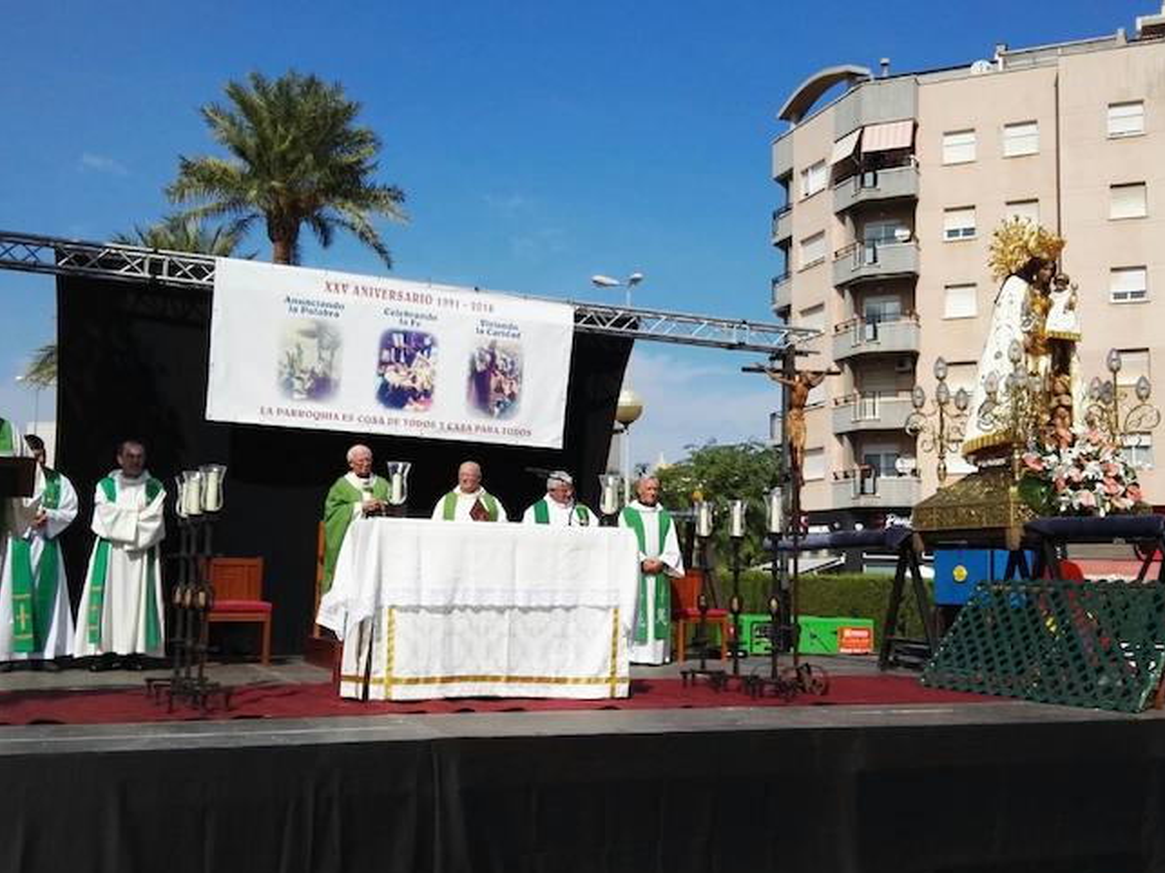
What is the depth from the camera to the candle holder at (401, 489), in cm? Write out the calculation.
Opposite edges: (399, 461), (399, 516)
True size parallel to the image plane ≈ 37.8 cm
Apparent size = 516 − 461 = 55 px
Focal length ≈ 1230 px
Depth = focal length × true size ÷ apparent size = 1230 × 37.8 ÷ 55 = 845.3 cm
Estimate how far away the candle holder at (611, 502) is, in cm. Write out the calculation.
Opposite edges: (611, 473), (612, 526)
True size parallel to the image plane ≈ 40.1 cm
Apparent size = √((612 − 611)² + (526 − 473)²) = 53 px
Depth = focal length × true size ÷ apparent size = 1230 × 40.1 ÷ 53 = 930.6 cm
